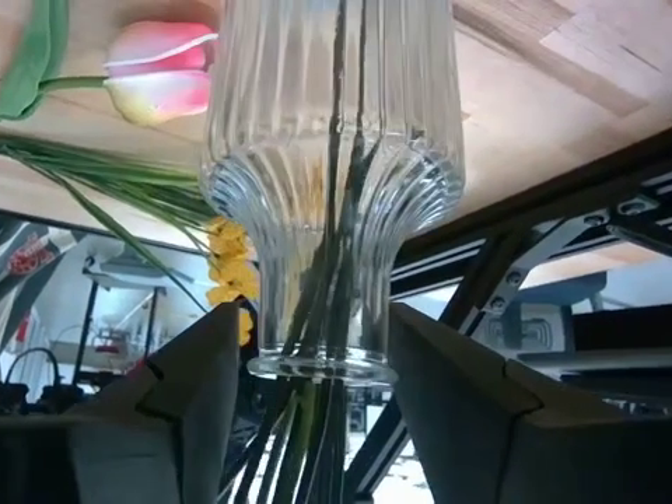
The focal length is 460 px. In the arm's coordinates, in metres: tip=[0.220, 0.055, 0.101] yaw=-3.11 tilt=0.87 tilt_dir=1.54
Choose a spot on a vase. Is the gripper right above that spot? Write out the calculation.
Vase: pixel (332, 170)
Going straight down, the gripper lands: above the picture
Offset right in the picture ≈ -0.001 m
Offset up in the picture ≈ 0.025 m, ignoring height (the point only appears below the landing spot because of the viewpoint)
Picture right, in the arm's axes = (cos(yaw), sin(yaw)) = (cos(-3.11), sin(-3.11)) = (-1.000, -0.032)
Picture up, in the arm's axes = (-sin(yaw), cos(yaw)) = (0.032, -1.000)
Move = offset right · picture right + offset up · picture up = -0.001 · (-1.000, -0.032) + 0.025 · (0.032, -1.000) = (0.002, -0.025) m
New position = tip + move = (0.220, 0.055) + (0.002, -0.025) = (0.222, 0.030) m
Distance to move = √(0.002² + (-0.025)²) = 0.025 m
Lined up (within 0.02 m)? 0.025 ≥ 0.02, so no
